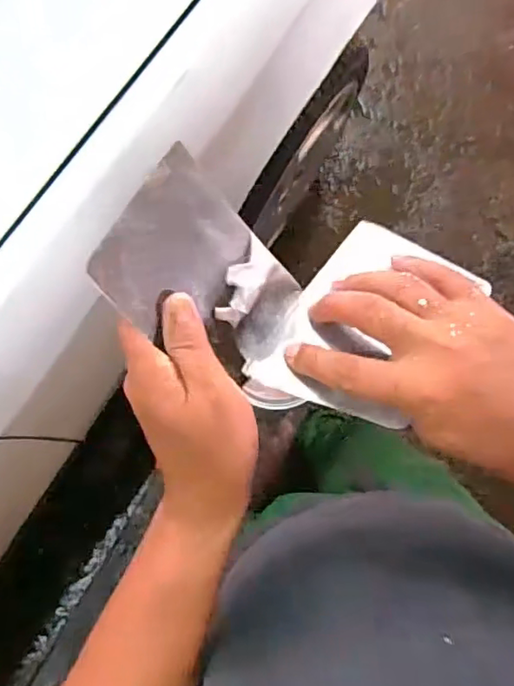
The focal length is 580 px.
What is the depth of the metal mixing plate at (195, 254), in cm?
34.3
